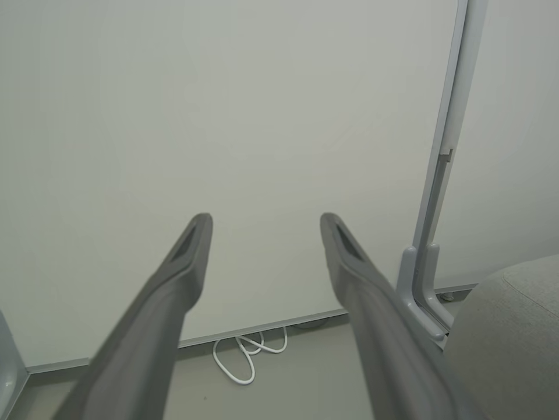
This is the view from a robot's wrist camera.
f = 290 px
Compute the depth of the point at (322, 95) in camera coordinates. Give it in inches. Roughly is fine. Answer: about 22 inches
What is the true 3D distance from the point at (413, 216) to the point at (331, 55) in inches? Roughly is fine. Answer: about 17 inches
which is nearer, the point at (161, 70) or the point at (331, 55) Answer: the point at (161, 70)
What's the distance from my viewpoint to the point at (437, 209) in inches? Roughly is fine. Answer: about 29 inches
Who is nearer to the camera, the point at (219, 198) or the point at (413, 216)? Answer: the point at (219, 198)
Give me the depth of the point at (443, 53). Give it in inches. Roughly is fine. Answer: about 23 inches
